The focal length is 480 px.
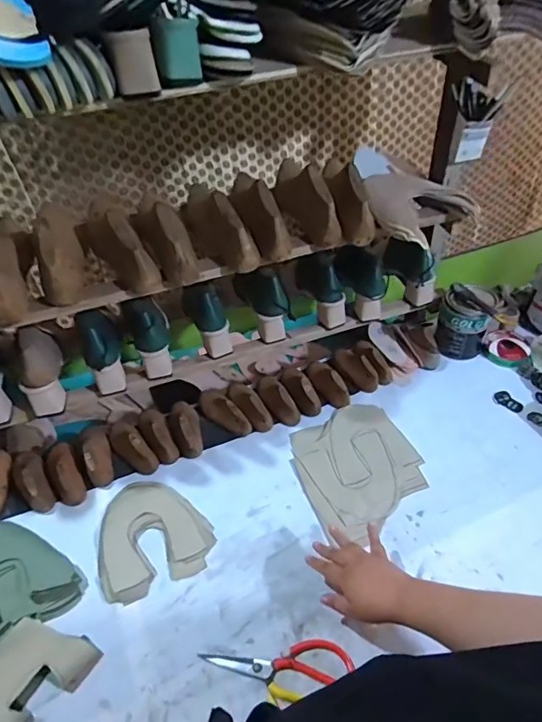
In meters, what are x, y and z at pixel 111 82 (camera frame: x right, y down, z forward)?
(-0.171, -0.300, 0.583)

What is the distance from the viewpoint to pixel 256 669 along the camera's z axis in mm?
620

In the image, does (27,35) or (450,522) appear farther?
(450,522)

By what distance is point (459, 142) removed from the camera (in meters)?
0.864

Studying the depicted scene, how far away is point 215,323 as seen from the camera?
2.921 feet

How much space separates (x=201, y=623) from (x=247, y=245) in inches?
22.39

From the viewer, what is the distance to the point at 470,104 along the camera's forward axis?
0.831m

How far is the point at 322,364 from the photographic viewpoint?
39.37 inches

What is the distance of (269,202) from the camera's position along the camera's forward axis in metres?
0.777

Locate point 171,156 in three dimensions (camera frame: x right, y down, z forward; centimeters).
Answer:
(-18.9, -39.7, 101.9)

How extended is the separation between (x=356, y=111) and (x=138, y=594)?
104.4 cm

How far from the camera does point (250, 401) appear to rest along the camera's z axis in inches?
37.37

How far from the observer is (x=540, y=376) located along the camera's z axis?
95.3 cm

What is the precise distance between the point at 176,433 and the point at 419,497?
1.532 ft

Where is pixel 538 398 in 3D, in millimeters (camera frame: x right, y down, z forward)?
(561, 81, 939)

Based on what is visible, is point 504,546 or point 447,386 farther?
point 447,386

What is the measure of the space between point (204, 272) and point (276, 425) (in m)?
0.328

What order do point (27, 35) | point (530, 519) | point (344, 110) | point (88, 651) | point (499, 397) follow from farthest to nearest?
point (344, 110) > point (499, 397) > point (530, 519) > point (88, 651) > point (27, 35)

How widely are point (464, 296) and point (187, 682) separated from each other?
2.801 feet

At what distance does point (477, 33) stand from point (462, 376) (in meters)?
0.602

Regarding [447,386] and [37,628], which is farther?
[447,386]

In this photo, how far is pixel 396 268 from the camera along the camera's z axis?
1027 millimetres

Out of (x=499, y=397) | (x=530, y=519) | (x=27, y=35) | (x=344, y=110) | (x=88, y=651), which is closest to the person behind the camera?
(x=27, y=35)
